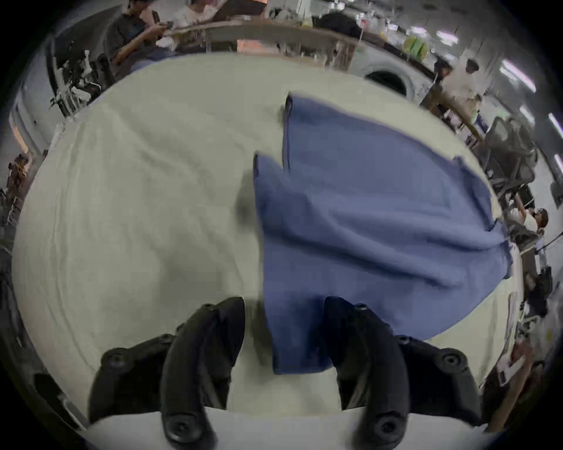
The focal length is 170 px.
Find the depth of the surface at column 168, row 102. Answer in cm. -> about 18.1 centimetres
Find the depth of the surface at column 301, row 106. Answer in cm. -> about 17.6 centimetres
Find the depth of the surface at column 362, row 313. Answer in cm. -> about 8.4 centimetres
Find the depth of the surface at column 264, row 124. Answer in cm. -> about 17.2 centimetres
